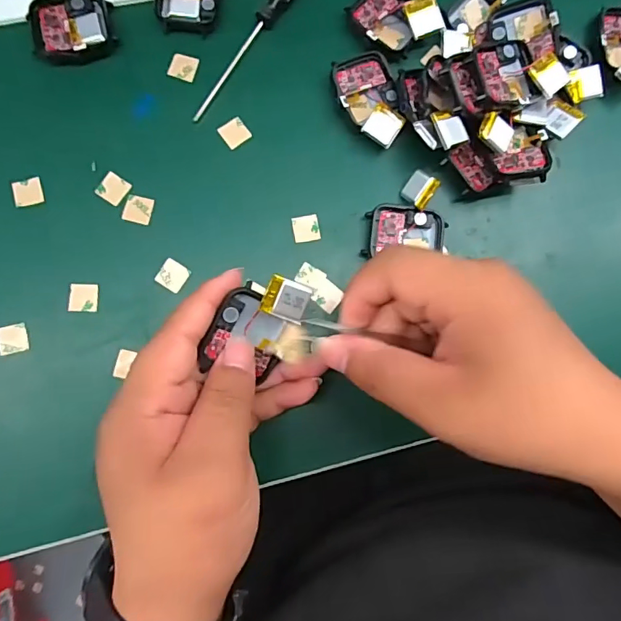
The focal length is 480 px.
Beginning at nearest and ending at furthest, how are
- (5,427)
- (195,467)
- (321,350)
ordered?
(195,467) → (321,350) → (5,427)

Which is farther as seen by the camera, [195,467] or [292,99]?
[292,99]

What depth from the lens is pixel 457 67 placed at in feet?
0.859

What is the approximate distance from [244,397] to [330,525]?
0.355 ft

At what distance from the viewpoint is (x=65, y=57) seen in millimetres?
278

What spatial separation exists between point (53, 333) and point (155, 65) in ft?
0.553

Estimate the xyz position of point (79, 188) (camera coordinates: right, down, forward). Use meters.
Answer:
(-0.133, -0.071, 0.279)

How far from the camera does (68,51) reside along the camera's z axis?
27.6cm

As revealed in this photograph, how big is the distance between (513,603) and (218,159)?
0.907ft

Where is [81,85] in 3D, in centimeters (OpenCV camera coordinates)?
(-13.5, -13.3, 28.4)

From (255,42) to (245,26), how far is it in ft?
0.037

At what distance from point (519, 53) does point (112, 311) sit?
27.7 centimetres

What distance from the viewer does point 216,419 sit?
8.07 inches

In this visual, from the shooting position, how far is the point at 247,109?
11.32 inches

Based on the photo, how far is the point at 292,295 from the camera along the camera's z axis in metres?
0.230

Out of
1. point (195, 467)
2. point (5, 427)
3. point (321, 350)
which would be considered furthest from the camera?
point (5, 427)

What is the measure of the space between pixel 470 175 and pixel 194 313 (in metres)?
0.179

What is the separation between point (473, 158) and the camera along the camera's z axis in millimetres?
281

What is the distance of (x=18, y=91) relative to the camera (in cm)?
27.9

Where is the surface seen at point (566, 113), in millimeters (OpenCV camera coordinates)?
(153, -118, 276)

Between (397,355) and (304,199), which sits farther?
(304,199)

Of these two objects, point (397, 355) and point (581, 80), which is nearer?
point (397, 355)

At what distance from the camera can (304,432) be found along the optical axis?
28.2 centimetres
